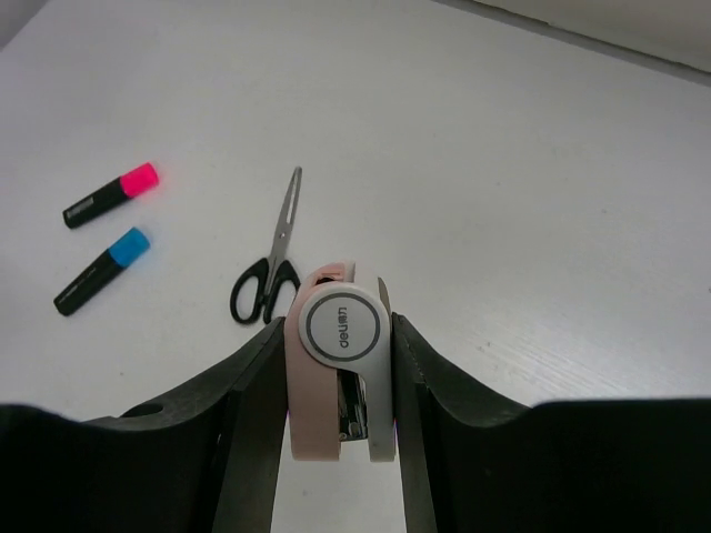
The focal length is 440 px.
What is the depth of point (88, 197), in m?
0.442
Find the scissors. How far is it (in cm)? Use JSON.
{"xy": [272, 271], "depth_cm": 38.5}
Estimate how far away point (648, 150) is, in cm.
35.8
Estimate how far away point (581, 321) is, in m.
0.325
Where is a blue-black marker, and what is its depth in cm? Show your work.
Position in the image: (131, 244)
Opposite edges: (57, 309), (144, 235)
Span in pixels = √((144 − 57)² + (309 − 235)²) = 114 px
Real span ≈ 10.6 cm
Distance = focal length × real span / span in pixels = 440 × 10.6 / 114 = 40.9 cm
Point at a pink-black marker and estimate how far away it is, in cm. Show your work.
Position in the image: (141, 178)
Opposite edges: (64, 220), (156, 171)
Span in pixels = √((156 − 64)² + (220 − 171)²) = 104 px
Real span ≈ 10.6 cm
Distance = focal length × real span / span in pixels = 440 × 10.6 / 104 = 44.8 cm
